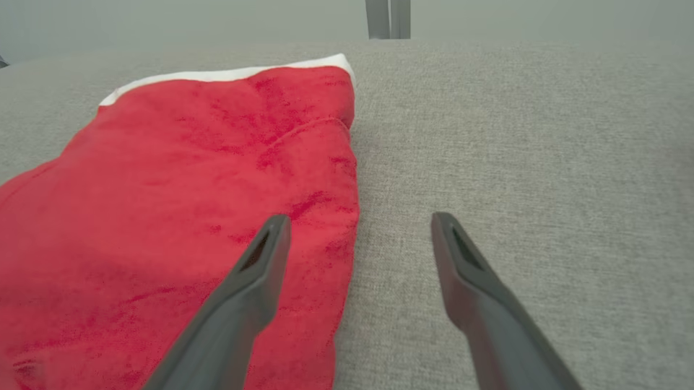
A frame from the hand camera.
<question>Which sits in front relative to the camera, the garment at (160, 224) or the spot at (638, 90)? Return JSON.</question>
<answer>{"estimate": "garment at (160, 224)"}</answer>
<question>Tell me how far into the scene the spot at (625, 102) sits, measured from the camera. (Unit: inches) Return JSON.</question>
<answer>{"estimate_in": 8.3}</answer>
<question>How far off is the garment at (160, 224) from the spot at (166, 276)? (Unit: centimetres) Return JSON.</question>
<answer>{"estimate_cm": 2.6}</answer>
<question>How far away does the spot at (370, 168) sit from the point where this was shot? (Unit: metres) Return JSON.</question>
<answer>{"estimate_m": 0.195}</answer>
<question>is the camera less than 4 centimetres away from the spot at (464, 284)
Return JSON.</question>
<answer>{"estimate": false}</answer>
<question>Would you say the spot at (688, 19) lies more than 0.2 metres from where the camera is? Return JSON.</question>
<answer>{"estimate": true}</answer>
